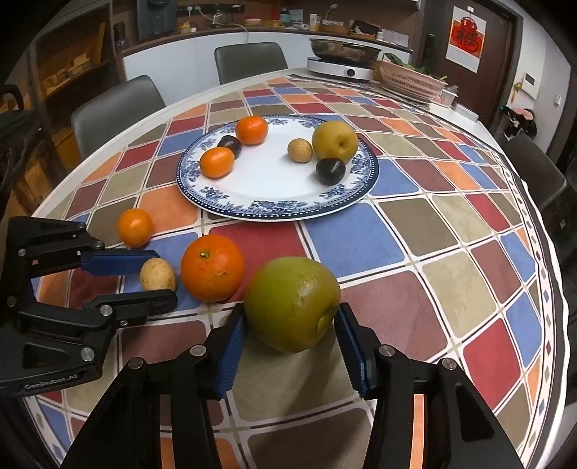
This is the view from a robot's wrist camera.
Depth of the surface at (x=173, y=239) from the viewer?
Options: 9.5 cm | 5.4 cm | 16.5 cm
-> 16.5 cm
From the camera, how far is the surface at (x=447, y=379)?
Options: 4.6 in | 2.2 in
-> 2.2 in
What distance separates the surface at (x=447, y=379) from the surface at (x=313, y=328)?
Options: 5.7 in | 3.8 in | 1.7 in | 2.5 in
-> 2.5 in
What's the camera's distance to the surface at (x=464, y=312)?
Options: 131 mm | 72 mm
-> 131 mm
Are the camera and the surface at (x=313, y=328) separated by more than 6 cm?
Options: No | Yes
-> Yes
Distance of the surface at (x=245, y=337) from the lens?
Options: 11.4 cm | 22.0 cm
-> 11.4 cm
